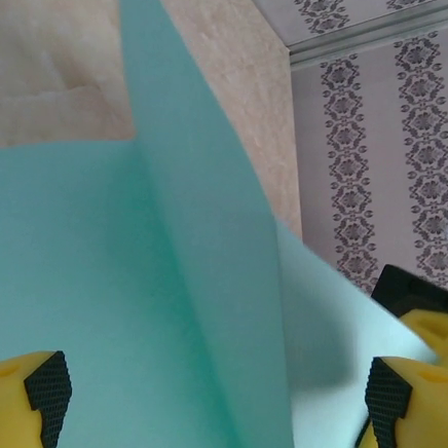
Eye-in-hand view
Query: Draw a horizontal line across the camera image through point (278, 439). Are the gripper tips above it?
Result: Yes.
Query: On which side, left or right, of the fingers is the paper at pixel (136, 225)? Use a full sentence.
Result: To grasp the paper at pixel (136, 225), the jaws have to slide left.
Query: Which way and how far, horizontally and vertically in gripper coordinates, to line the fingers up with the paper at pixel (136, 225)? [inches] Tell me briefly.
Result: Move 2.3 inches left and 2.1 inches down.
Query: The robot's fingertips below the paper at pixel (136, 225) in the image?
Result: Yes.
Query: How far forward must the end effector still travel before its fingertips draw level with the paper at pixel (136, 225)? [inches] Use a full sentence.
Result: The remaining forward travel before the fingers are even with the paper at pixel (136, 225) is 7.4 inches.
